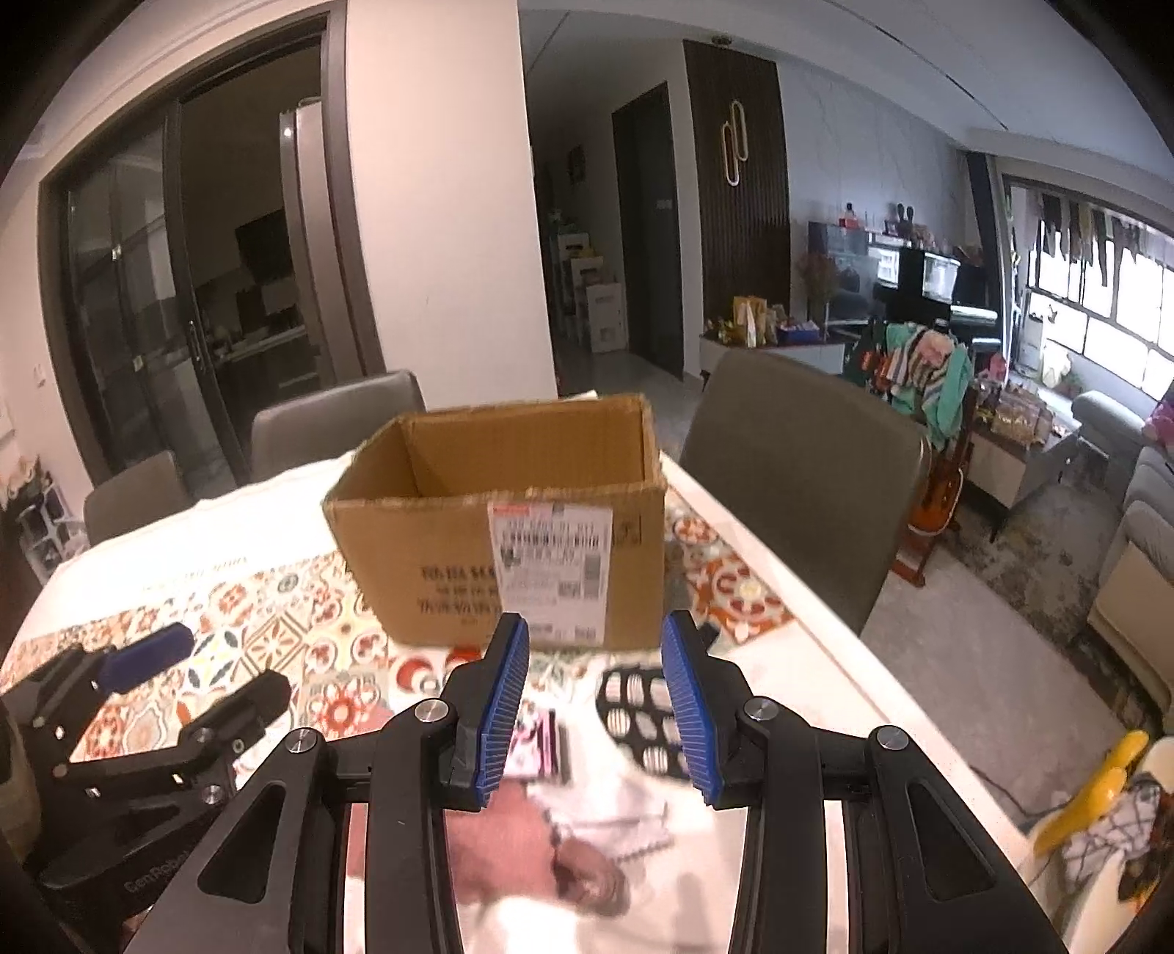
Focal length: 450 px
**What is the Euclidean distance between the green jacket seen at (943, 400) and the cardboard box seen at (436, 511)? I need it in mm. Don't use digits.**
one thousand two hundred ninety-one millimetres

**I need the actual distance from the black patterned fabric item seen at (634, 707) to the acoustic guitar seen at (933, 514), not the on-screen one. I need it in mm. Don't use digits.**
one thousand three hundred sixty-seven millimetres

